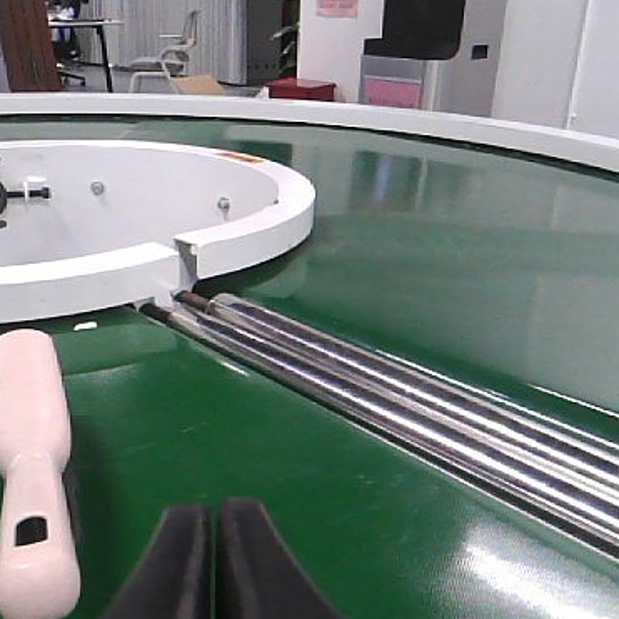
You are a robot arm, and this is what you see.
Q: Along the image's horizontal, which way should someone push the silver rails at pixel (x=476, y=431) to move it toward the broom at pixel (x=34, y=468), left or right?
A: Left
Q: Which of the silver rails at pixel (x=476, y=431) or the broom at pixel (x=34, y=468) could a straight wire from the camera reach using the shorter length?
A: The broom
Q: To slide the broom at pixel (x=34, y=468) until it touches the silver rails at pixel (x=476, y=431), which way, left or right, must the broom at pixel (x=34, y=468) be pushed as seen in the image?
A: Right
